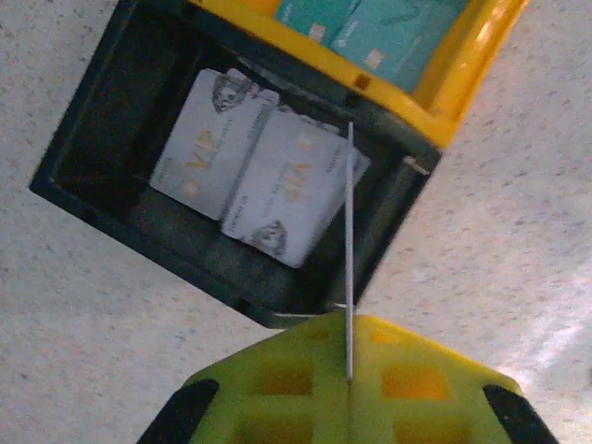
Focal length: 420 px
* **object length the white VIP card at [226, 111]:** 9.1 cm
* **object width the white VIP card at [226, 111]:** 5.2 cm
